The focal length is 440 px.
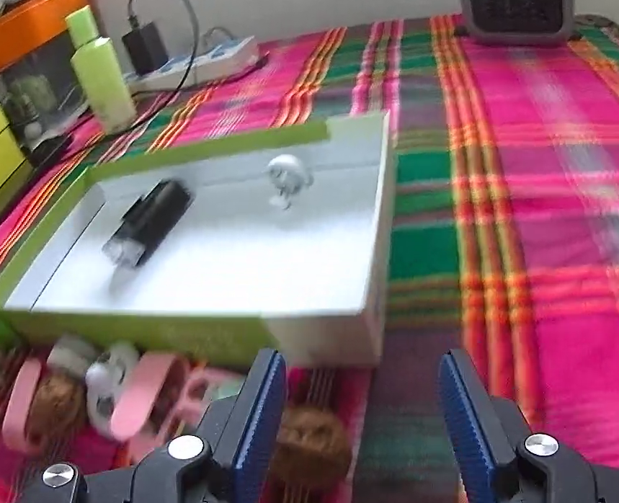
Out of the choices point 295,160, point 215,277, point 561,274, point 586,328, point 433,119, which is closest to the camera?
point 586,328

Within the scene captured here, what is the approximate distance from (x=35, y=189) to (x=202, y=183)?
271 mm

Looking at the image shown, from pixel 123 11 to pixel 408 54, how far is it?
55.7cm

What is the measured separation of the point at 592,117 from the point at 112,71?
1.579ft

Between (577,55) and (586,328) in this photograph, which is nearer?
(586,328)

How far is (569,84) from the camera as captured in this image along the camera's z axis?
0.985ft

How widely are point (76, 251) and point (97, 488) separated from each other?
10.60 inches

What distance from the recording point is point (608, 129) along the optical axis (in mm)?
244

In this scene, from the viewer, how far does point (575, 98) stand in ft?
0.929

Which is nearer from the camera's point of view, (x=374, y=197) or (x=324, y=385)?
(x=324, y=385)

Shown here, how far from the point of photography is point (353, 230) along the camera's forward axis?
9.16 inches

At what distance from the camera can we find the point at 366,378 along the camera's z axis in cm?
16.9

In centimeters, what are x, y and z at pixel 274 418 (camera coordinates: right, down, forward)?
(-0.9, 4.0, 10.2)

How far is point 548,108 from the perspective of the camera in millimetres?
279

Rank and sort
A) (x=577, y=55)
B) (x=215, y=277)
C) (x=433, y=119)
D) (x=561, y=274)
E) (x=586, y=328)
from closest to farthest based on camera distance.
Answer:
1. (x=586, y=328)
2. (x=561, y=274)
3. (x=215, y=277)
4. (x=433, y=119)
5. (x=577, y=55)

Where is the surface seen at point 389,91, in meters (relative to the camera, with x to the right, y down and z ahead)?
(0.064, -0.133, 0.348)

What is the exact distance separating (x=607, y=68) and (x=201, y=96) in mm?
422

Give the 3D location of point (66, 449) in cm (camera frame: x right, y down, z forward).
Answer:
(-12.1, 9.5, 17.8)

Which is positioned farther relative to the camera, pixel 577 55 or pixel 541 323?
pixel 577 55

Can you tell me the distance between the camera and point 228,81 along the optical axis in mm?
488

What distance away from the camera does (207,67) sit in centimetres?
50.6

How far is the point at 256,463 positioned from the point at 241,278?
151 millimetres

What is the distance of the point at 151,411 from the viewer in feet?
0.523
